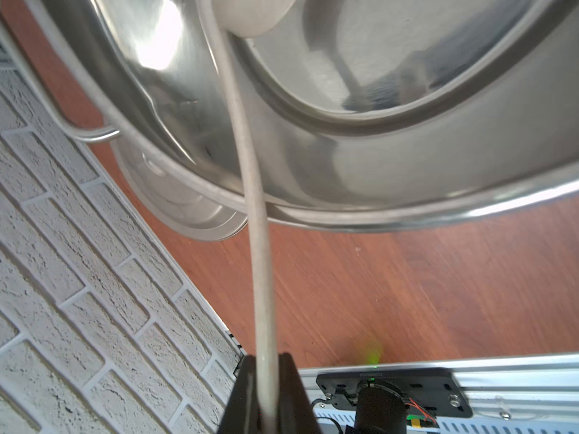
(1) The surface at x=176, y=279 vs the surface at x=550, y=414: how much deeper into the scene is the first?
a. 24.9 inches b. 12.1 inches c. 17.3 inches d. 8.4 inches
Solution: d
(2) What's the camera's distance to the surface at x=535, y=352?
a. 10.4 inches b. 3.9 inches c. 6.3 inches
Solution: a
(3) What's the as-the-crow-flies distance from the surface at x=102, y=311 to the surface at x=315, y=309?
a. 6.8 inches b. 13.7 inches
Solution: b
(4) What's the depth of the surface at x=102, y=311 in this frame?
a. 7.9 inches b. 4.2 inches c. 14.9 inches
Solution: c
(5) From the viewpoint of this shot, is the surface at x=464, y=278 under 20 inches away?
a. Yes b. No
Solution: a
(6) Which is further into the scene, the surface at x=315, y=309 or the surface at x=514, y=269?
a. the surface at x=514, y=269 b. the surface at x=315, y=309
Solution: b
